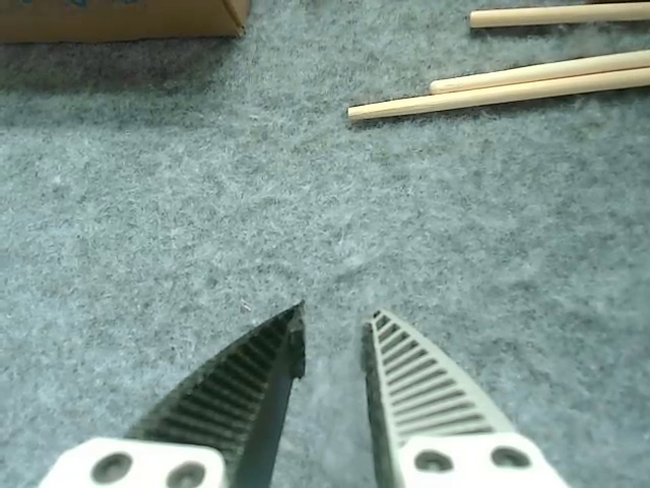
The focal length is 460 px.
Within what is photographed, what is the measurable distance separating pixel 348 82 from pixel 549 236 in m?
0.091

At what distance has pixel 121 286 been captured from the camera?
0.572 feet

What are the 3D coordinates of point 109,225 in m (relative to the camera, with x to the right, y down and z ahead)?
(-0.086, -0.007, 0.182)

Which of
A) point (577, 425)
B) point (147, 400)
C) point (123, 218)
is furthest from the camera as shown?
point (123, 218)

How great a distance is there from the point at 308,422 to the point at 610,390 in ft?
0.297

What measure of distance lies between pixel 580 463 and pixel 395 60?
0.478ft

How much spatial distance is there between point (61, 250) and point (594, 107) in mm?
204

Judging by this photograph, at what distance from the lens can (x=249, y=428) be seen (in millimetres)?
86

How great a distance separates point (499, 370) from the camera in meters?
0.140

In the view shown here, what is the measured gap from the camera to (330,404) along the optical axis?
0.484ft

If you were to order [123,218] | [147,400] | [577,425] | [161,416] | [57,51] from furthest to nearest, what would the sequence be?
[57,51] > [123,218] > [147,400] > [577,425] > [161,416]

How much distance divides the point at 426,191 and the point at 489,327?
5.0 cm

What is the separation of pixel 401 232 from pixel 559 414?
0.072 meters

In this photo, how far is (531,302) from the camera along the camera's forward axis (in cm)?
14.3

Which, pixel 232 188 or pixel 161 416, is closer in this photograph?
pixel 161 416

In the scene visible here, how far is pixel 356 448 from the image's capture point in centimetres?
14.3

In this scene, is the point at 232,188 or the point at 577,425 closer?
the point at 577,425

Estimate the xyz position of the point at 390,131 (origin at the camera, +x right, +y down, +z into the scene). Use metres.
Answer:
(0.024, -0.041, 0.167)

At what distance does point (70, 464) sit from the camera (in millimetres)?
73

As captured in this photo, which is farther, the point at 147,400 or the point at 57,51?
the point at 57,51

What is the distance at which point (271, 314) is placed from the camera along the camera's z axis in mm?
159

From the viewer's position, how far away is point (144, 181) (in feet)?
0.603

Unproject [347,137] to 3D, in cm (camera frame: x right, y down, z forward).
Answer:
(0.8, -3.9, 17.0)
